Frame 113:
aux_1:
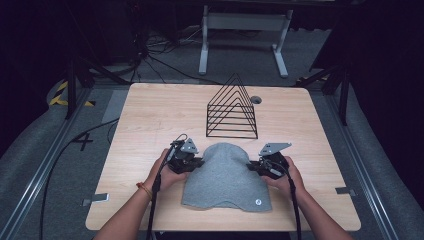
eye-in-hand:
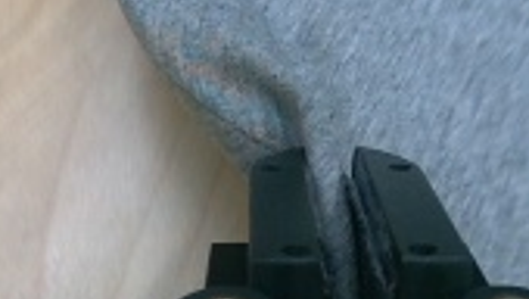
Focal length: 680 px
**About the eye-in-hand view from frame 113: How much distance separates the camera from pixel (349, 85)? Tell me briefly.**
Maybe 13.3 cm.

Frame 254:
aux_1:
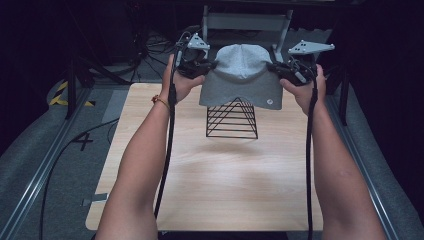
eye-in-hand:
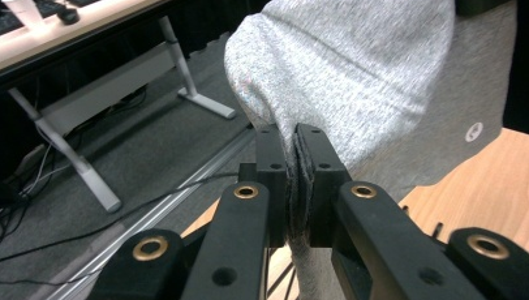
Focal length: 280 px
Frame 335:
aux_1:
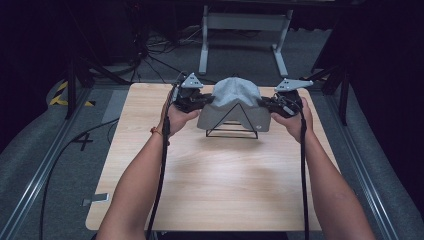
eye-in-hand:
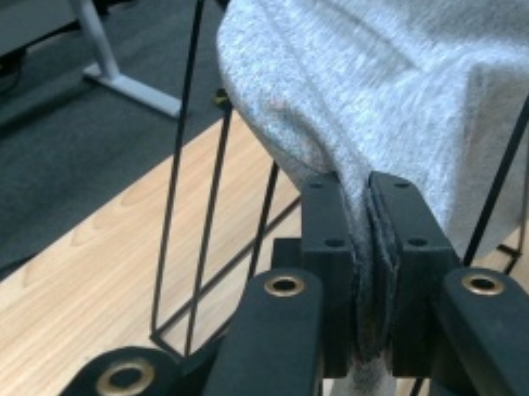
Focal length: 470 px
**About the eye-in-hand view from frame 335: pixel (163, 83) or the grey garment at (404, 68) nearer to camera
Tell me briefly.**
The grey garment at (404, 68) is the nearer one.

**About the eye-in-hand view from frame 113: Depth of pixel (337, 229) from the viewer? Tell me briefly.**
About 10.3 cm from the camera.

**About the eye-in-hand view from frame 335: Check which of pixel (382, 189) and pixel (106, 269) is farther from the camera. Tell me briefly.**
Pixel (106, 269) is deeper.

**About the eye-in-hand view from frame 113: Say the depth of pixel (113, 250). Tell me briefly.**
12.7 cm, roughly.

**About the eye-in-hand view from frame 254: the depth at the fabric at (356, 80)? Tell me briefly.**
Estimated at 15.4 cm.

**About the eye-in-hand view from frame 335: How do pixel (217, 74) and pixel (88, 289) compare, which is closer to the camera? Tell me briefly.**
Looks like pixel (88, 289).

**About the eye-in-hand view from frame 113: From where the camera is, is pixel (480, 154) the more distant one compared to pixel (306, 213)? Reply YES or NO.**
YES.

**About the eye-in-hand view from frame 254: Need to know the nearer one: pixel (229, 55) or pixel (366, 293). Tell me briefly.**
Pixel (366, 293), I think.

